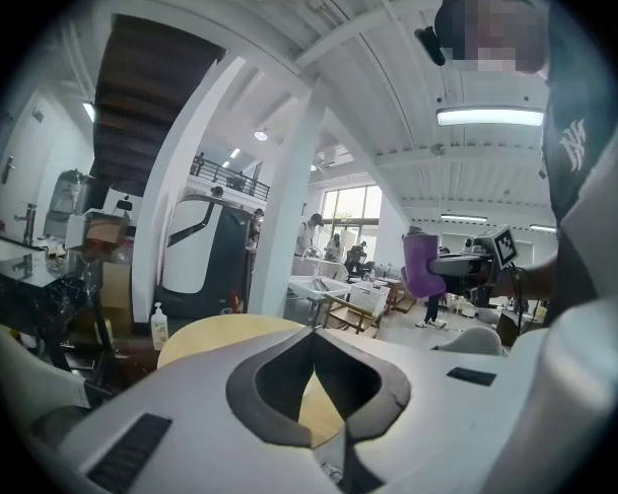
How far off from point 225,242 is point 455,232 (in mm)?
6302

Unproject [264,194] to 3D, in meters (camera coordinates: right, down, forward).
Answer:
(-2.208, -2.612, 7.284)

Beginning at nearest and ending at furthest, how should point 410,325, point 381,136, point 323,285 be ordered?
point 323,285, point 381,136, point 410,325

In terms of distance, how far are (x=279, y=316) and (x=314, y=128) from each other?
5.558 feet

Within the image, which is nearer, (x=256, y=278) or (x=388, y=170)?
(x=256, y=278)

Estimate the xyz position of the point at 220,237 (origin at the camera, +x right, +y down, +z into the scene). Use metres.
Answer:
(-0.739, -0.080, 1.197)

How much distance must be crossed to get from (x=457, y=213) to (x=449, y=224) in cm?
127.5

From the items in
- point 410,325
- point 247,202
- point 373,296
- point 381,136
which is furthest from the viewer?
point 247,202

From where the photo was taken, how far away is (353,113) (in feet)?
5.256

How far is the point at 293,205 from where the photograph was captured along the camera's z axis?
1.162 m

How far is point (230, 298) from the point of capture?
1.272m

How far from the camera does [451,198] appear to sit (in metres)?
2.808

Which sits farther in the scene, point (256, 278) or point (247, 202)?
point (247, 202)

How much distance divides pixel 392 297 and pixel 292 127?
3691mm

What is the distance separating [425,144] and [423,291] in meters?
2.671

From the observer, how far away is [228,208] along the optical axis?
1216 mm

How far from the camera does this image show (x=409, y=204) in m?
3.637

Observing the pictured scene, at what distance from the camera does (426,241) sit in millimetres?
232

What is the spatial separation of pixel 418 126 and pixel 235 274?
279.0 centimetres

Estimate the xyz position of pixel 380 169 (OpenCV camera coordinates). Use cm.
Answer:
(126.8, -140.5, 246.3)

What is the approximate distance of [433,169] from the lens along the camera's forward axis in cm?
217.4

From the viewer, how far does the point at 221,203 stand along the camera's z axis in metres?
1.180

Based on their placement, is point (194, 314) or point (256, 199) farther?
point (256, 199)
